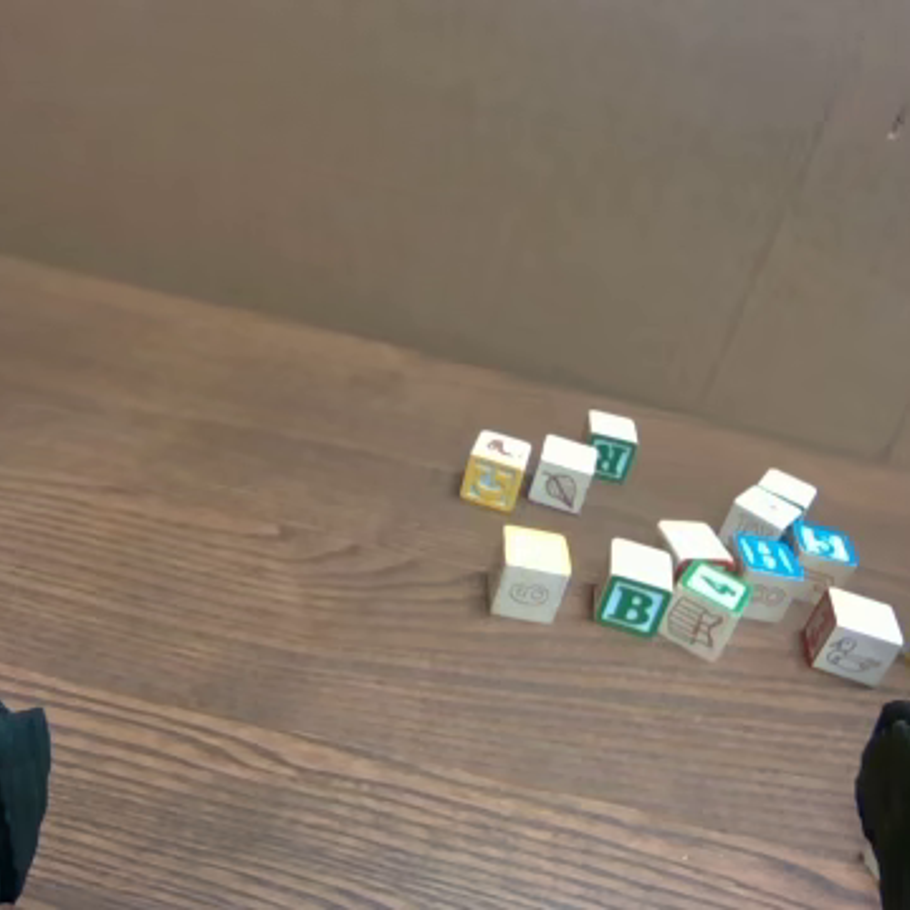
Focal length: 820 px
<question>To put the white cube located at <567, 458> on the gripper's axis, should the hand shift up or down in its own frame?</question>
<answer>Down.</answer>
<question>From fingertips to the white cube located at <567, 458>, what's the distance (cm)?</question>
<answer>37.7 cm.</answer>
